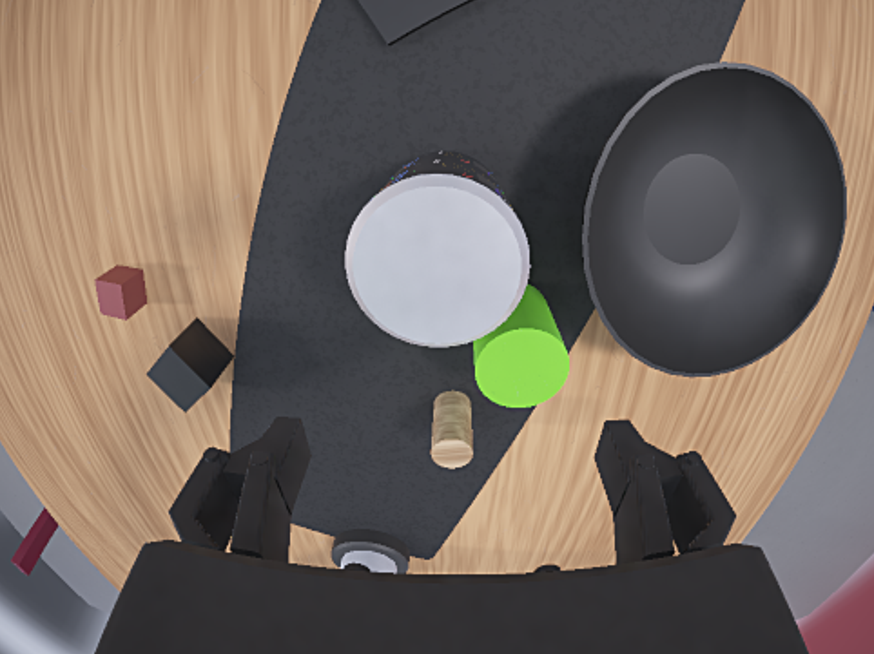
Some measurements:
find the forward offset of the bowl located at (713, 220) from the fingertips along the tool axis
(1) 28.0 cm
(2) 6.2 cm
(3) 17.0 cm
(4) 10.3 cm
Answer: (3)
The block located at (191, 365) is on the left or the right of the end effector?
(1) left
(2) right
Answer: (1)
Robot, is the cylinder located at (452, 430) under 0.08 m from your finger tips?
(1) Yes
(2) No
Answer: (2)
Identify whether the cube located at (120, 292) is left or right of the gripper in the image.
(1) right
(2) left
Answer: (2)
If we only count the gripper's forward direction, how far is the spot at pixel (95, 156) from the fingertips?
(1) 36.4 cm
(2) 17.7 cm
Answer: (2)
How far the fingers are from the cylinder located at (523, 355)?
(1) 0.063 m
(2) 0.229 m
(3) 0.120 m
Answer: (3)
